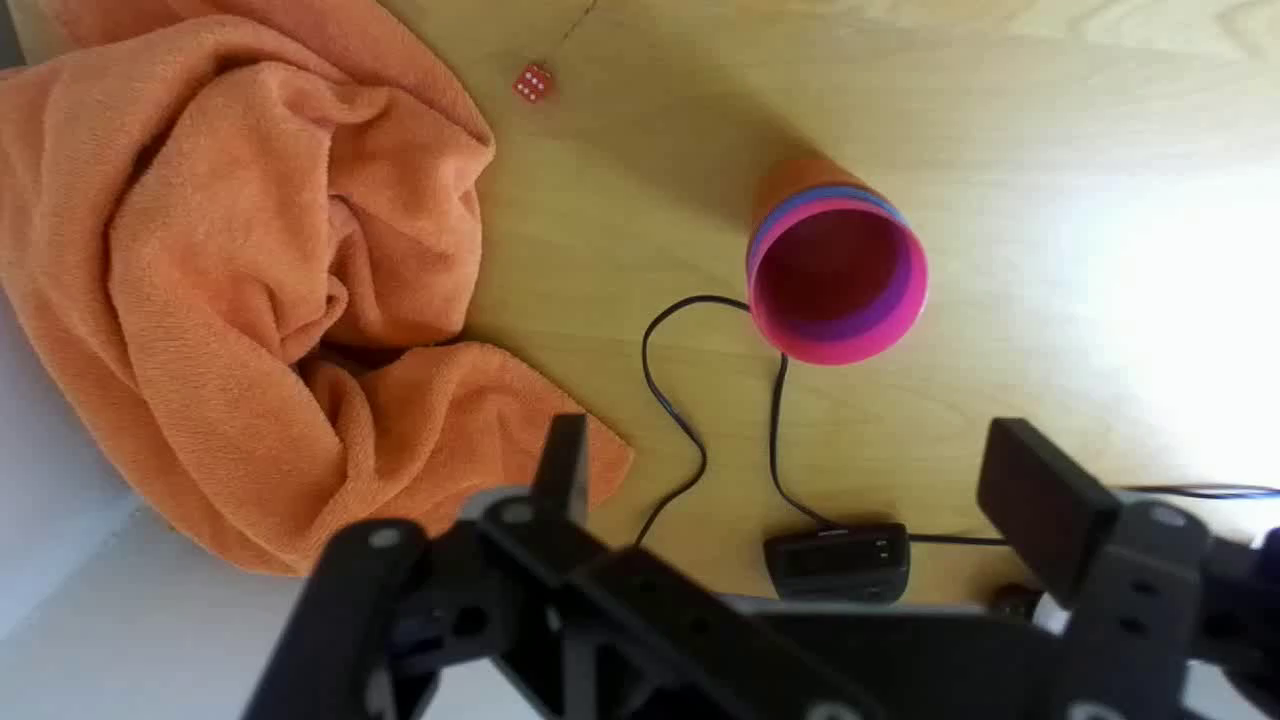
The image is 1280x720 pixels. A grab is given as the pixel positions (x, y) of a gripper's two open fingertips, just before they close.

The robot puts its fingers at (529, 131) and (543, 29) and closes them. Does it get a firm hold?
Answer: Yes

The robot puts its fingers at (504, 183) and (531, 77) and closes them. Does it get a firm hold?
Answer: No

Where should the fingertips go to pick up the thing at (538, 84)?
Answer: [[512, 52], [560, 112]]

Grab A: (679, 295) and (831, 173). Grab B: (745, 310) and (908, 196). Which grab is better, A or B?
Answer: B

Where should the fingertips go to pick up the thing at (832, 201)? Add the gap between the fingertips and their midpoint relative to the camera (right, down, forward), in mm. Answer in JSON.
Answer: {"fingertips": [[733, 234], [889, 175]], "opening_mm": 90, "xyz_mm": [92, -89, 413]}

